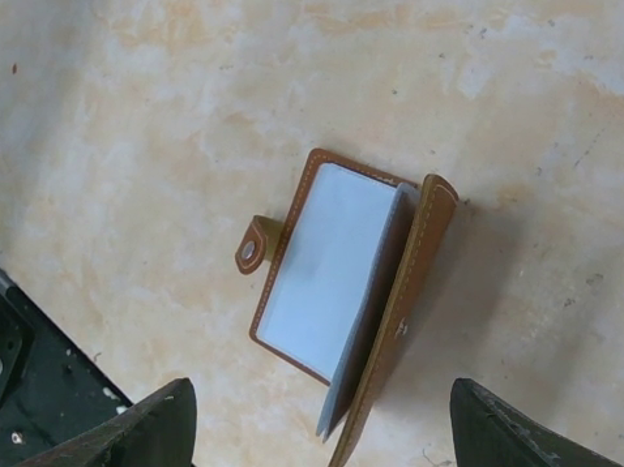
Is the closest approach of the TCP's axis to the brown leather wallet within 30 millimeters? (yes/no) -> No.
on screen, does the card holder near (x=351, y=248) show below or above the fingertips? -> Above.
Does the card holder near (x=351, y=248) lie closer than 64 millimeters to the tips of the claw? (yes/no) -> No.
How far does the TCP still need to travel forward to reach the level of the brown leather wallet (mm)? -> About 121 millimeters.
